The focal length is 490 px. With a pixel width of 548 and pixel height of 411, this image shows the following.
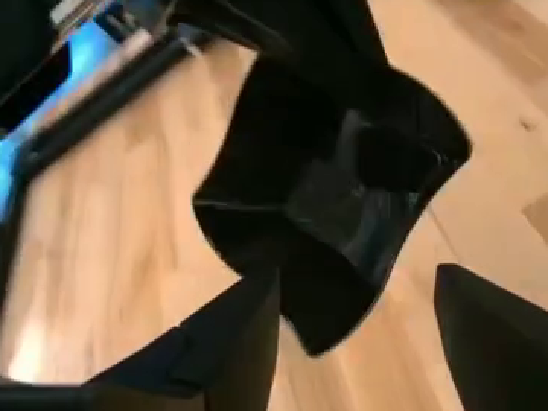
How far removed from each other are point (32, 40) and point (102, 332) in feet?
1.180

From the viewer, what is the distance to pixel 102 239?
513 mm

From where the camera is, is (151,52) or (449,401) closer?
(449,401)

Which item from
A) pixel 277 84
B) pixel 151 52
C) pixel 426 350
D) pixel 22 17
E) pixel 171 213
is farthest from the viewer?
pixel 151 52

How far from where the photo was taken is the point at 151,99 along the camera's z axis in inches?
24.69

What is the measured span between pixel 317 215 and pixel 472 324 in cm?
8.7

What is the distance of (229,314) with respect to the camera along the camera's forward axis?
0.080 m

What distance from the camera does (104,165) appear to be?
0.606 meters

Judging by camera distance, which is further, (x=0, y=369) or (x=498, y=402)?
(x=0, y=369)

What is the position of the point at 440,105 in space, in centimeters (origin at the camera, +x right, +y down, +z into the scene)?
(4.7, -2.8, 13.5)

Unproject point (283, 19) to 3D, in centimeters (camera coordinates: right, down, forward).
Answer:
(0.3, -5.3, 14.0)

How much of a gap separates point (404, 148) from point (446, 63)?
0.246m

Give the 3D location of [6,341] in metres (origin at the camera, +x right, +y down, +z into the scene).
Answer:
(-0.267, 0.137, 0.516)

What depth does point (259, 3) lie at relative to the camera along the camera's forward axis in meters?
0.136

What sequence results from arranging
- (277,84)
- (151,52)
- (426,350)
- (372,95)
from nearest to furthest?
(372,95), (277,84), (426,350), (151,52)

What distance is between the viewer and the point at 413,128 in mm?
141

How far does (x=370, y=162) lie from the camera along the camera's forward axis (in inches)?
6.01

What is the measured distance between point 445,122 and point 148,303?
13.17 inches

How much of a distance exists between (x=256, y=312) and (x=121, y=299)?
0.389 meters

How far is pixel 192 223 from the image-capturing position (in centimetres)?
43.9

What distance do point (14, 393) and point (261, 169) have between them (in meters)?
0.147

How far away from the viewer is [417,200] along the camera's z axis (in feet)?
0.458

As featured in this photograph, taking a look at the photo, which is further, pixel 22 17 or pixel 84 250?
pixel 84 250
